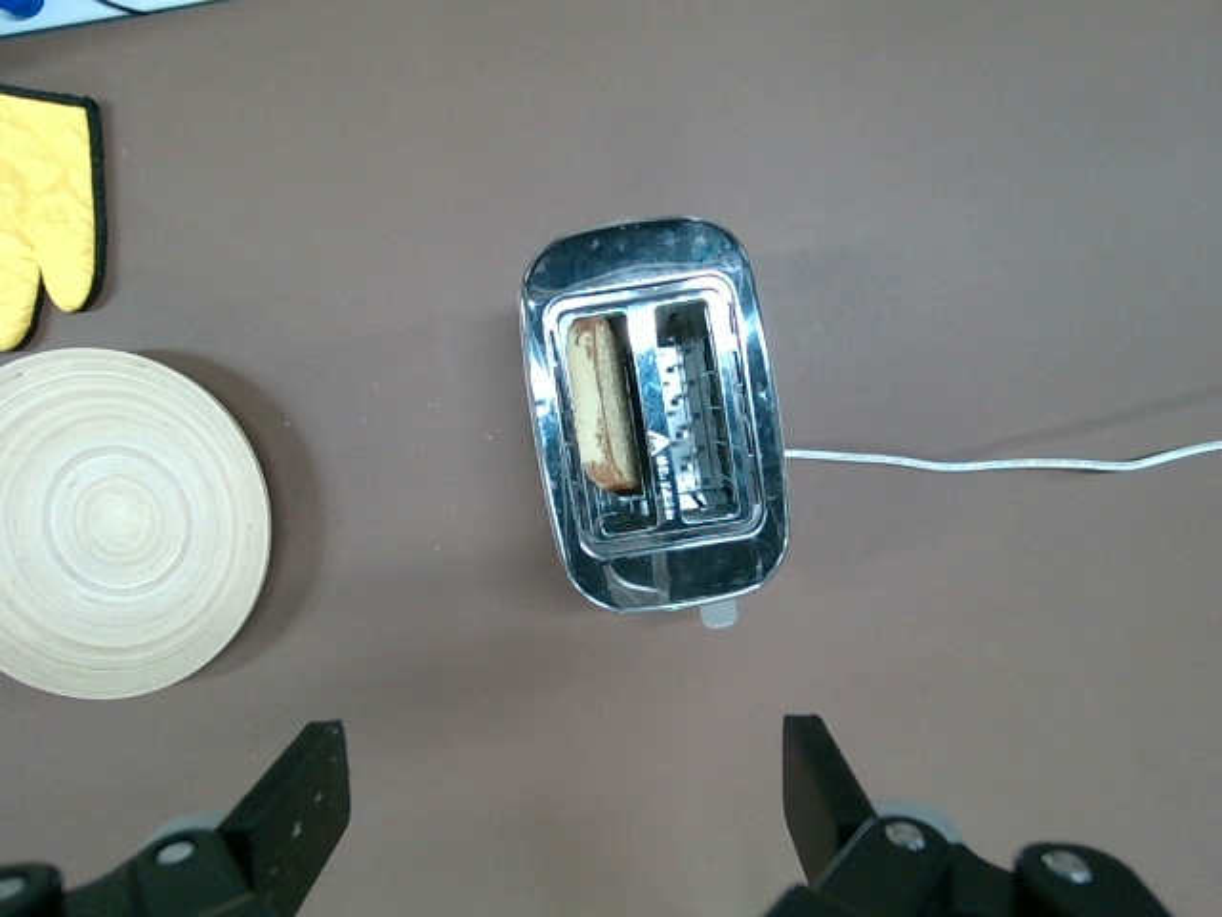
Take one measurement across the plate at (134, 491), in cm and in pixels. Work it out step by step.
True size ≈ 29.3 cm
Edge pixels: (135, 356), (135, 694)
Size in pixels = 694 - 356 = 338 px
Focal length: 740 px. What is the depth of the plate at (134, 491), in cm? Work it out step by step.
Depth = focal length · true size / size in pixels = 740 · 29.3 / 338 = 64.1 cm
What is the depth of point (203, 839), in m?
0.107
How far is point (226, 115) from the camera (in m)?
0.639
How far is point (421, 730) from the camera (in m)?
0.672
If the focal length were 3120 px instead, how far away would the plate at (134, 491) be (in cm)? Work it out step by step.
Depth = focal length · true size / size in pixels = 3120 · 29.3 / 338 = 270.5 cm
